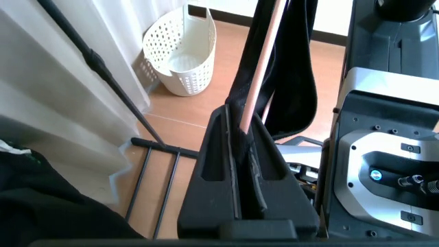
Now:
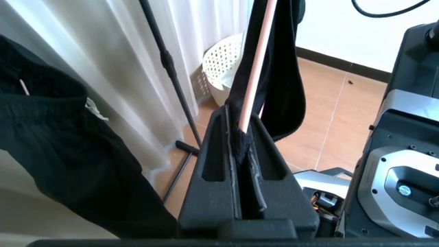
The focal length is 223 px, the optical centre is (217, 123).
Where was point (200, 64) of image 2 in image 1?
[141, 49]
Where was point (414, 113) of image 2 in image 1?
[375, 92]
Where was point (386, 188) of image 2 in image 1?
[360, 178]
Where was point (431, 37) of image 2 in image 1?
[381, 4]
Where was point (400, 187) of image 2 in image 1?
[372, 173]
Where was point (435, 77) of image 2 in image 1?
[389, 49]
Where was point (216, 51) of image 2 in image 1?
[156, 32]
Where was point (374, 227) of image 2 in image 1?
[354, 222]
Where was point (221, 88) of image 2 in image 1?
[170, 74]
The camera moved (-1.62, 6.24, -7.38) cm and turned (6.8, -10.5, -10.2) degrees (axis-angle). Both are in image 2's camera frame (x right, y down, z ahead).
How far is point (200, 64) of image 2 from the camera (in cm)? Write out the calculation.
Same point in image 1: (141, 49)
Lens distortion: small
Corrected for the turn = (141, 49) rotated by (-6.8, 10.5, 10.2) degrees = (197, 72)
Parallax in y = 72 − 64 = 8 px, too small to triangulate
Depth ≈ 129.3 cm
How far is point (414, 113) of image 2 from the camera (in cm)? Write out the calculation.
Same point in image 1: (375, 92)
Lens distortion: small
Corrected for the turn = (375, 92) rotated by (-6.8, 10.5, 10.2) degrees = (447, 153)
Parallax in y = 153 − 113 = 40 px
Pixels from centre = 153 − 123 = 30 px
Depth = (focal length × move down − pixels from centre × move ahead) / parallax = (223 × 6.24 − 30 × (-7.38)) / 40 = (1391.52 − (-221.4)) / 40 = 1612.92 / 40 = 40.3 cm
